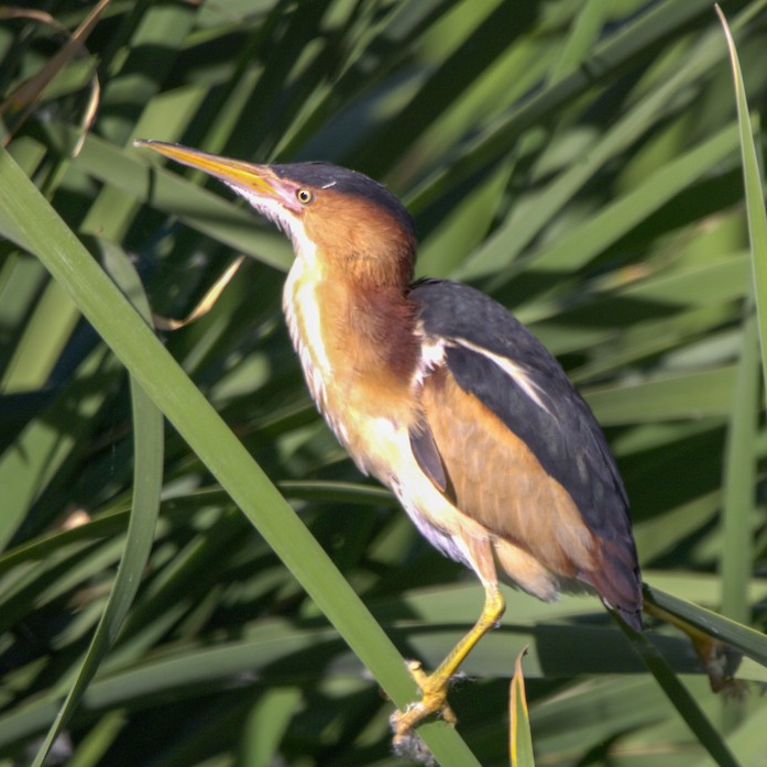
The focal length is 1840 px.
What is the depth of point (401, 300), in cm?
61.6
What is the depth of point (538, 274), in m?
0.607
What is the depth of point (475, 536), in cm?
57.5
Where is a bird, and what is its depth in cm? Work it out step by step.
Location: (446, 409)
Edges: (155, 140), (715, 679)
Size in pixels = sqrt((715 - 155)^2 + (679 - 140)^2) = 777 px
True size: about 24.5 cm
Distance = focal length * true size / size in pixels = 1840 * 24.5 / 777 = 58.0 cm
